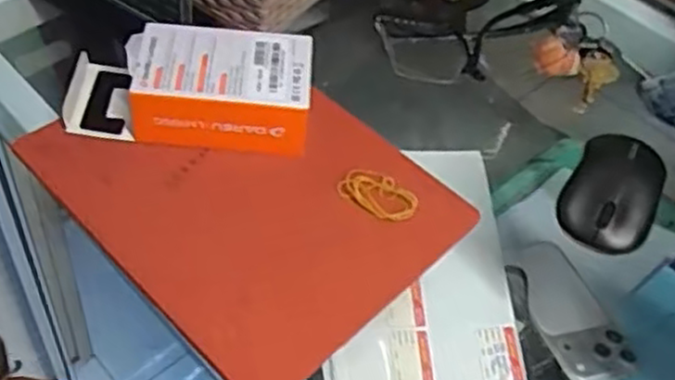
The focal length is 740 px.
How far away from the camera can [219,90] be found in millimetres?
472

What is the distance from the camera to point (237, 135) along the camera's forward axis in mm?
488

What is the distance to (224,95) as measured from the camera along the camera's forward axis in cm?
46.7

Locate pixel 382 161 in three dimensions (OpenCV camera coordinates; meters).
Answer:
(0.029, -0.019, 0.507)

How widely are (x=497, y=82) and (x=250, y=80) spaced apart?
319mm

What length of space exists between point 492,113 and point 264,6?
289mm

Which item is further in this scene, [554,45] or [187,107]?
[554,45]

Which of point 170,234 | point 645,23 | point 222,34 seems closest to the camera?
point 170,234

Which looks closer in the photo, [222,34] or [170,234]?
[170,234]

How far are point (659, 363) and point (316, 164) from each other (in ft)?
1.167

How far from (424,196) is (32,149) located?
0.849ft

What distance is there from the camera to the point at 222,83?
1.553 ft

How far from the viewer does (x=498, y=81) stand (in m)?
0.717

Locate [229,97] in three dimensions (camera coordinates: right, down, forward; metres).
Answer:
(-0.069, -0.059, 0.466)

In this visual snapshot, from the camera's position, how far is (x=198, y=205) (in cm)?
47.0

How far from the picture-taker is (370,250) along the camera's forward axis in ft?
1.574

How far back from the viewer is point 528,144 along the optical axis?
0.740 m

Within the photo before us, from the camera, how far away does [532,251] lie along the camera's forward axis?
729 millimetres

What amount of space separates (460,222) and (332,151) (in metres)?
0.096

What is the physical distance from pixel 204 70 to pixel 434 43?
213 mm

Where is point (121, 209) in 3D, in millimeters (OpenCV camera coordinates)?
(-135, 12, 454)

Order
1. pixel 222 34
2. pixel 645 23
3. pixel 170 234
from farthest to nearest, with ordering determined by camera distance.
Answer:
pixel 645 23 → pixel 222 34 → pixel 170 234
